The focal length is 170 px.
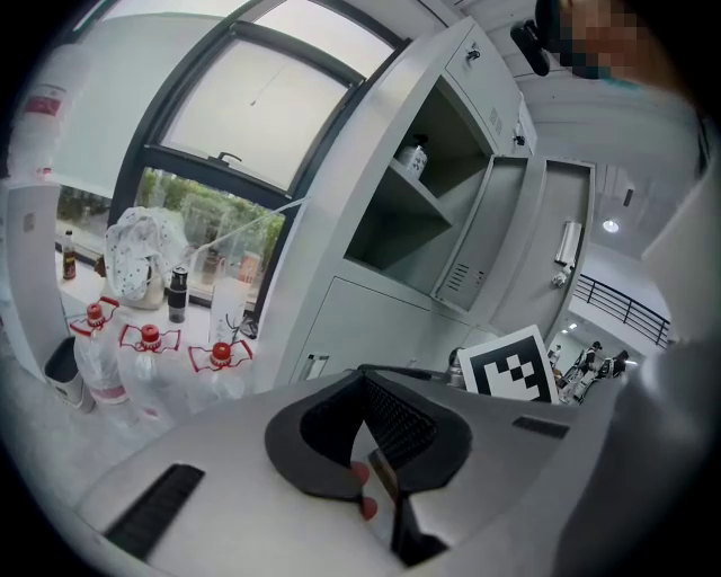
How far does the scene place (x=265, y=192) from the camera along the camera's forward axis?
27.27 inches

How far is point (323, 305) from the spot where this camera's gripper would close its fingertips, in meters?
0.166

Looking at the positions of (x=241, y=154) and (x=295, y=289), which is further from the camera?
(x=241, y=154)

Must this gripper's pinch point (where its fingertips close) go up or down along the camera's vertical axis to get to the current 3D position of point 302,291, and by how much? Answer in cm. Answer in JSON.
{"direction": "up", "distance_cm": 4.9}

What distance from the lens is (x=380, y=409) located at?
0.084m

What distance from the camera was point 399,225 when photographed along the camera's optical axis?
0.566 metres

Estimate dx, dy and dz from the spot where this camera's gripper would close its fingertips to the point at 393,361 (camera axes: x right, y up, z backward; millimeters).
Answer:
(74, -130, -294)

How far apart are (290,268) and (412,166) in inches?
14.99

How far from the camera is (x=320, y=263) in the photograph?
0.231 metres

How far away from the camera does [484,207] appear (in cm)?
32.3

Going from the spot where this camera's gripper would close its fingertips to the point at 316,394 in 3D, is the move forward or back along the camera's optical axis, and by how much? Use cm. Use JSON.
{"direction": "back", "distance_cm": 3.6}

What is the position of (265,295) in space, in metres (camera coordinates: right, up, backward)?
(-0.528, -0.042, -0.864)

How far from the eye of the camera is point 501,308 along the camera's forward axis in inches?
10.25

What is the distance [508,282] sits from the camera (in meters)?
0.256

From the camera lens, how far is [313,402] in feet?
0.218

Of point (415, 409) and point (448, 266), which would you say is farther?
point (448, 266)

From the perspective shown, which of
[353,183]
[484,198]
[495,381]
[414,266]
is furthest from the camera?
[414,266]

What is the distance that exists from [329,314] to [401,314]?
15.8 centimetres

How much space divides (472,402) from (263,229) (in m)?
0.962

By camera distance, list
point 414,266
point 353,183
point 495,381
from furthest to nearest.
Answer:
point 414,266 → point 353,183 → point 495,381

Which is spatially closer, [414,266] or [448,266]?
[448,266]

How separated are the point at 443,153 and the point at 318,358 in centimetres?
63.8

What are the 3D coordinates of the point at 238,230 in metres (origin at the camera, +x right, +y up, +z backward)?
(-0.408, 0.192, -0.477)

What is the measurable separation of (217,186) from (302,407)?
39.05 inches

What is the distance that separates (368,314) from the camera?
12.12 inches

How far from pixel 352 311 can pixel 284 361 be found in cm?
14.6

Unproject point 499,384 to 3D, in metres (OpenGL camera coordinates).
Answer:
(0.095, -0.067, -0.088)
